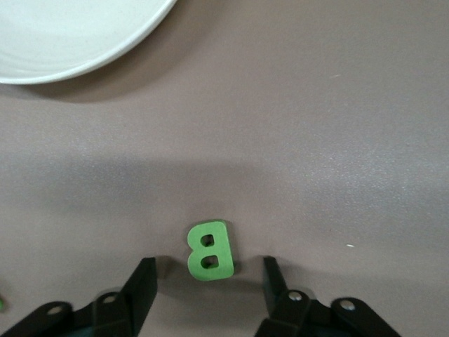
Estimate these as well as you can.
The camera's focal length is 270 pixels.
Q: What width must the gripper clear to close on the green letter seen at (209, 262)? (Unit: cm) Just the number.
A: 2.2
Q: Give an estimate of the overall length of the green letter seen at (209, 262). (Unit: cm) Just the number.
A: 3.2
